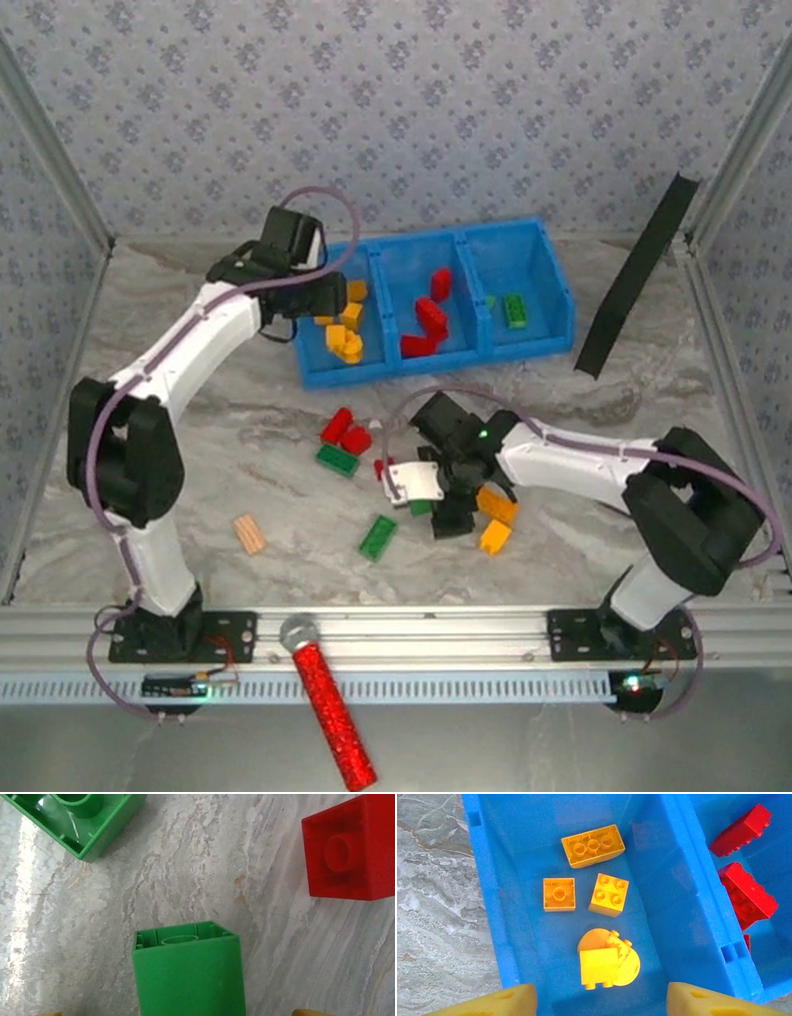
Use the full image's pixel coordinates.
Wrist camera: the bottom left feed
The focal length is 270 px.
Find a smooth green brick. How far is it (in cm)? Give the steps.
Position in the image: (188, 995)
Edges: (139, 1002), (244, 987)
Span in the image = √((244 − 139)² + (1002 − 987)²) = 106 px
True span ≈ 3.1 cm
Depth = focal length × true span / span in the image = 270 × 3.1 / 106 = 7.9 cm
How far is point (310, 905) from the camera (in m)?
0.113
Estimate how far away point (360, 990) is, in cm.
12.2
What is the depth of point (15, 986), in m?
0.103
